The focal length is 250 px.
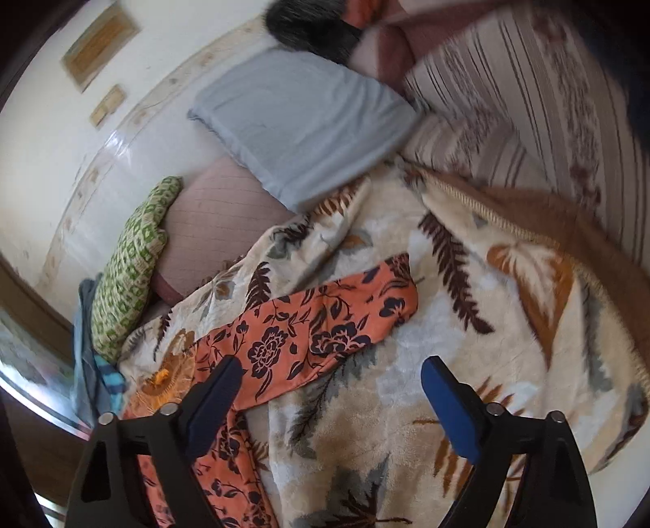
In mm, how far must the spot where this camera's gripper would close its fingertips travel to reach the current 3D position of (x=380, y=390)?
162

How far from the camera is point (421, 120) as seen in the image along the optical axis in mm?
432

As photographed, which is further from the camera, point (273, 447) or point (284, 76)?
point (284, 76)

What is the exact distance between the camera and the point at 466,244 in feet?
1.036

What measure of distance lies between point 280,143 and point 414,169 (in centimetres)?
27.5

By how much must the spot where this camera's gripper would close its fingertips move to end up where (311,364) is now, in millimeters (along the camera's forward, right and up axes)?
(177, -24, -64)

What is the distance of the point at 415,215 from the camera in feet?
1.287

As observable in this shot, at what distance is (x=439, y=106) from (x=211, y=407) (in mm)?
652

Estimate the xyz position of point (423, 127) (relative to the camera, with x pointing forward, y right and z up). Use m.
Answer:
(0.427, 0.202, 0.341)

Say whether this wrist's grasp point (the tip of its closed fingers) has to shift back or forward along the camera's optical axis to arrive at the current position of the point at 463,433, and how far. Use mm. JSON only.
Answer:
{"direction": "back", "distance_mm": 65}

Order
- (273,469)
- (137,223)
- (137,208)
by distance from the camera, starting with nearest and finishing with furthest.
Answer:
(273,469) → (137,223) → (137,208)

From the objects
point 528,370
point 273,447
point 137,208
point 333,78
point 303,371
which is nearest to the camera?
point 528,370

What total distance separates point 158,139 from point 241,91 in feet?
1.304

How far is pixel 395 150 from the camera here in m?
0.445

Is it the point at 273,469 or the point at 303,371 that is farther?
the point at 303,371

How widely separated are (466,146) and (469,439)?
480 millimetres

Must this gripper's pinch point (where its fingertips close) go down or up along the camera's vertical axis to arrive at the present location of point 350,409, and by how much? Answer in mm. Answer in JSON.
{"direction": "down", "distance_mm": 103}

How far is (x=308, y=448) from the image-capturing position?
0.745ft

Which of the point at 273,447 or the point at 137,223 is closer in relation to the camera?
the point at 273,447

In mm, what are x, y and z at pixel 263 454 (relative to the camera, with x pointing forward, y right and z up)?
(264, -87, -219)

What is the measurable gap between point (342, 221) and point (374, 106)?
280mm

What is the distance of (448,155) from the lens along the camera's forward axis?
38.5 centimetres

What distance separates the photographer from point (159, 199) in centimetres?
59.6

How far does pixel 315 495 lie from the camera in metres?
0.186

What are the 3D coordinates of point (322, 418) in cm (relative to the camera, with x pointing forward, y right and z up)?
(26.5, -0.8, -15.6)

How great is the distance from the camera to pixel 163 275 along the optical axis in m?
0.621

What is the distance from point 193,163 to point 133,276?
450 mm
